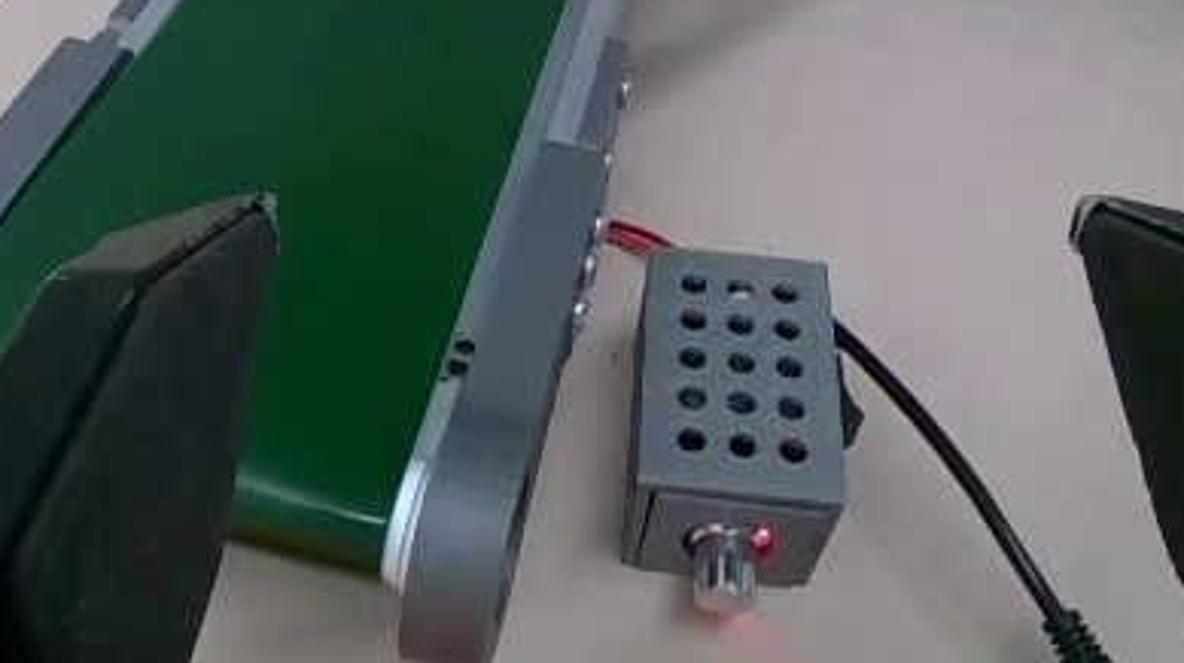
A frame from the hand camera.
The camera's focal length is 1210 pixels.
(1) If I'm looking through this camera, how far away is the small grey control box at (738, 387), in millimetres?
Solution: 213 millimetres.
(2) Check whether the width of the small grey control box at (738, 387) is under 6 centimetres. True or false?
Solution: True.
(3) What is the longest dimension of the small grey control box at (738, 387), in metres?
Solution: 0.065 metres.
